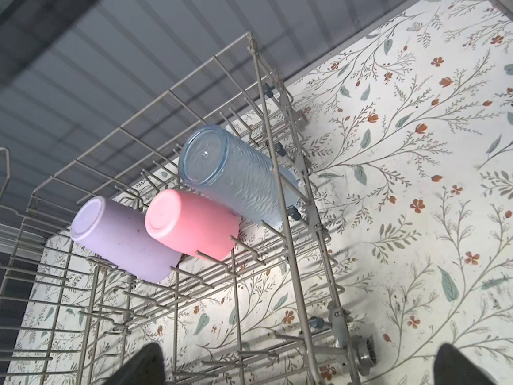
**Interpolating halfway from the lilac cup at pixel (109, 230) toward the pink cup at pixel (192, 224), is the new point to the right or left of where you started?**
Right

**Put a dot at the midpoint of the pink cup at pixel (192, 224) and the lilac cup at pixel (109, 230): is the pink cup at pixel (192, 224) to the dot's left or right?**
Right

